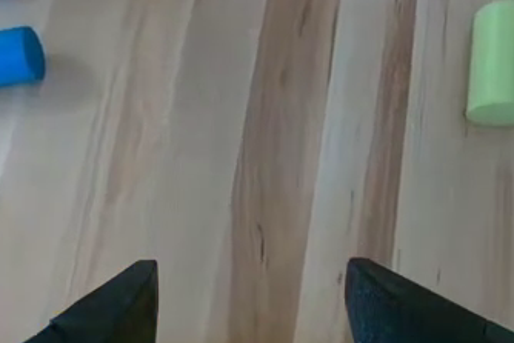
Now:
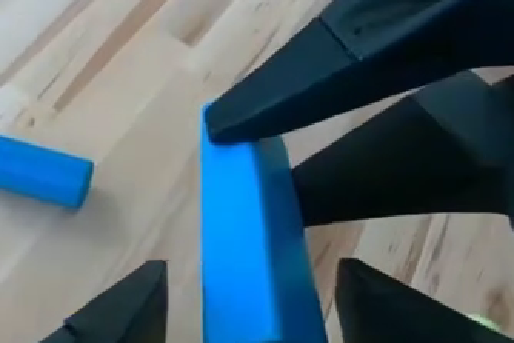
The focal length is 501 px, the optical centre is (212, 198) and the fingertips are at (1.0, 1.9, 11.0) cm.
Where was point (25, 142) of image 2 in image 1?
out of view
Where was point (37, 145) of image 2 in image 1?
out of view
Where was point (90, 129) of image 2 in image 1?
[22, 1]
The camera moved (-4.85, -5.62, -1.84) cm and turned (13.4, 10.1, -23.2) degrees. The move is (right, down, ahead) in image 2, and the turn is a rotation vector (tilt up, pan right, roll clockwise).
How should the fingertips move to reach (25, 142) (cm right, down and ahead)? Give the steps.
Match in image 1: out of view, so can't triangulate
Depth by eye ~ 30.2 cm
Right of the camera = (x - centre x) * depth / focal length = (25 - 212) * 30.2 / 501 = -11.3 cm
Down from the camera = (y - centre y) * depth / focal length = (142 - 198) * 30.2 / 501 = -3.4 cm
From the fingertips = (right, down, depth) - fingertips = (-11.3, -3.4, 30.2) - (1.0, 1.9, 11.0) = (-12.3, -5.3, 19.2) cm
Is that point where the fingertips would close? no
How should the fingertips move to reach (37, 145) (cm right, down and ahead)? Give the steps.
Match in image 1: out of view, so can't triangulate
Depth by eye ~ 30.3 cm
Right of the camera = (x - centre x) * depth / focal length = (37 - 212) * 30.3 / 501 = -10.6 cm
Down from the camera = (y - centre y) * depth / focal length = (145 - 198) * 30.3 / 501 = -3.2 cm
From the fingertips = (right, down, depth) - fingertips = (-10.6, -3.2, 30.3) - (1.0, 1.9, 11.0) = (-11.6, -5.1, 19.3) cm
Is that point where the fingertips would close? no
